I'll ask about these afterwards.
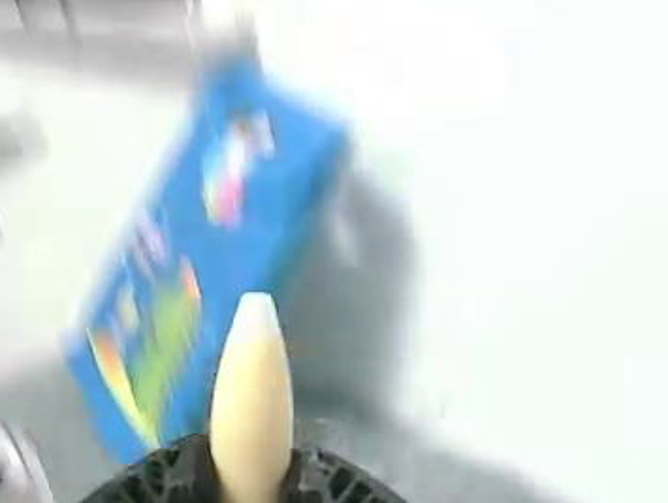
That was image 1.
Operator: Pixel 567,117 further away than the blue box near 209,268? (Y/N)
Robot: N
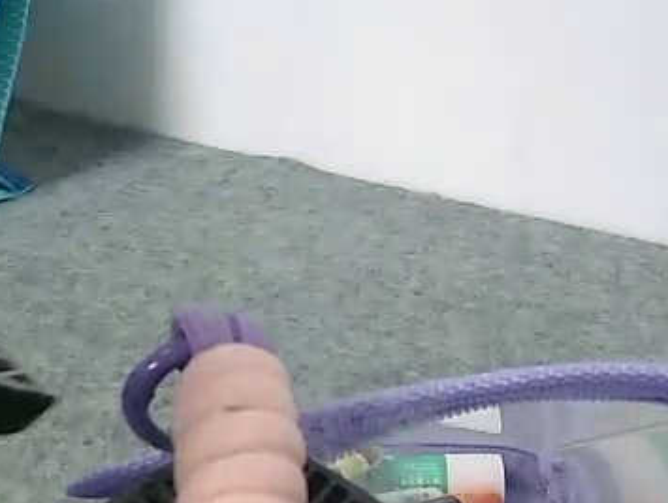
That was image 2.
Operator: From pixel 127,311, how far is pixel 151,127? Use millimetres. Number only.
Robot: 231
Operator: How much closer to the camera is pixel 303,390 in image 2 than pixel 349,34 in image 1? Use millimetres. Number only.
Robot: 197
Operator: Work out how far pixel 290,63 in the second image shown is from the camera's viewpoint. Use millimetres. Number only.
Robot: 558
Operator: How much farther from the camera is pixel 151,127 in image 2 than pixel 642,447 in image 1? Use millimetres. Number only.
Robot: 130
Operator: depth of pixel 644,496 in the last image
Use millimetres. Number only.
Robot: 319
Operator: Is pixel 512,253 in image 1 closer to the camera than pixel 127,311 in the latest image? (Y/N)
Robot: N
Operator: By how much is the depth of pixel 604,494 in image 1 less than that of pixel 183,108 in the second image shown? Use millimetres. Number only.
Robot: 82
